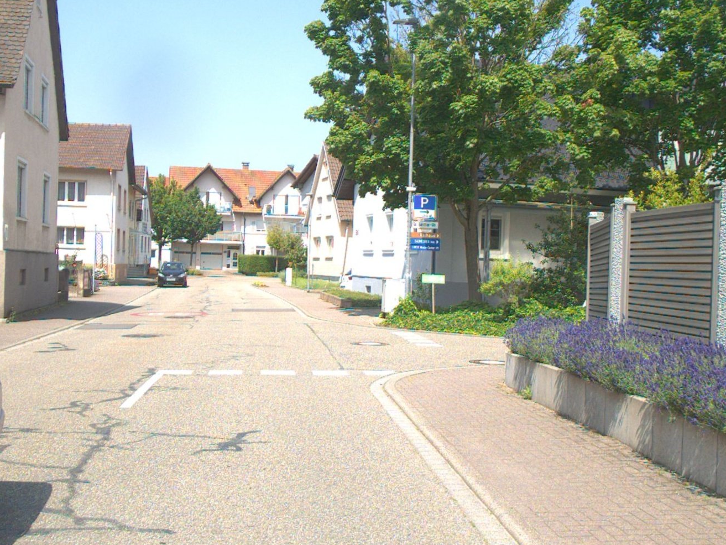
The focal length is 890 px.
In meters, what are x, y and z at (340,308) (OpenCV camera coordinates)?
(-0.75, 1.14, 29.48)

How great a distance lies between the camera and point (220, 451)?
7.24m

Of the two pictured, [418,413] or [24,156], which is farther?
[24,156]

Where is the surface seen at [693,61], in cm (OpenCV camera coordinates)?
(884, -540, 2458)

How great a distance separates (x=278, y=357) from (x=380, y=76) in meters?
12.7

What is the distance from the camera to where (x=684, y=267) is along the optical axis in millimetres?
8255

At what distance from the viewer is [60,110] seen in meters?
28.3

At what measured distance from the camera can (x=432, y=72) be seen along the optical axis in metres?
21.0

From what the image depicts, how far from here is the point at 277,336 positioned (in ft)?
60.8

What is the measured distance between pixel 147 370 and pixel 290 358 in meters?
2.60

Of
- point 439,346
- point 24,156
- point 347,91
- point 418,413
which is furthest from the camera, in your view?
point 347,91

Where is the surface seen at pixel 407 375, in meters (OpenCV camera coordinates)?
(0.60, 1.34, 12.29)

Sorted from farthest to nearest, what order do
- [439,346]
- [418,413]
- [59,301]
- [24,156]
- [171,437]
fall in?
[59,301] > [24,156] > [439,346] > [418,413] > [171,437]

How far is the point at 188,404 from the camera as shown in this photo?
9.44 meters

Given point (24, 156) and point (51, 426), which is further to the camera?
point (24, 156)

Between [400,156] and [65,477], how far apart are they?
18.5 metres

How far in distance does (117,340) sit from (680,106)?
52.1ft

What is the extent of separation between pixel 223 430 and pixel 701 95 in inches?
770

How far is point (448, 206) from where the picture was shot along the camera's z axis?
27.2m

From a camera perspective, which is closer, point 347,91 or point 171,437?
point 171,437

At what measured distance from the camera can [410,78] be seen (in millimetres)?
24532

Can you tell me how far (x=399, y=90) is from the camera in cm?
2334

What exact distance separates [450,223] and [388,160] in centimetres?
737
